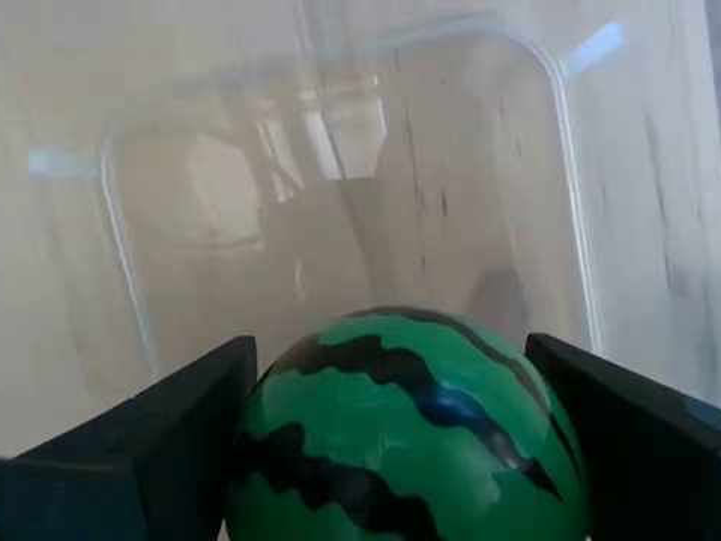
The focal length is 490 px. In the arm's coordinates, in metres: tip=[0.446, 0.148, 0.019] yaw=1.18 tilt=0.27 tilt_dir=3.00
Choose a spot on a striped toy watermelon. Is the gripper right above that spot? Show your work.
Striped toy watermelon: at (406, 444)
Spot straight below the gripper: (397, 356)
Offset right in the image ~ 0.000 m
Offset up in the image ~ 0.000 m
Image right, in the arm's axes = (cos(yaw), sin(yaw)) = (cos(1.18), sin(1.18)) = (0.381, 0.925)
Image up, in the arm's axes = (-sin(yaw), cos(yaw)) = (-0.925, 0.381)
Move = offset right * image right + offset up * image up = 0.000 * (0.381, 0.925) + 0.000 * (-0.925, 0.381) = (0.000, 0.000) m
New position = tip + move = (0.446, 0.148) + (0.000, 0.000) = (0.446, 0.148) m
Distance to move = sqrt(0.000**2 + 0.000**2) = 0.000 m
Lined up (within 0.02 m)? 0.000 < 0.02, so yes
